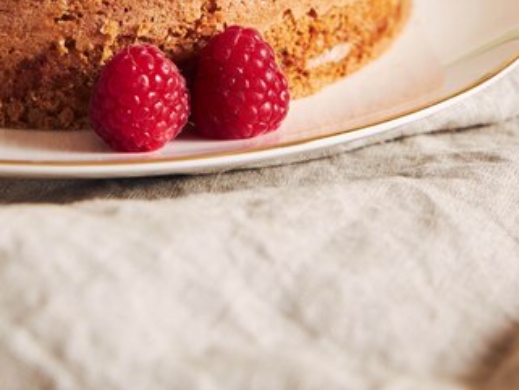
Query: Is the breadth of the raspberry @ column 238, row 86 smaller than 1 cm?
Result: no
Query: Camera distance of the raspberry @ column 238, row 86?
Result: Around 44 cm.
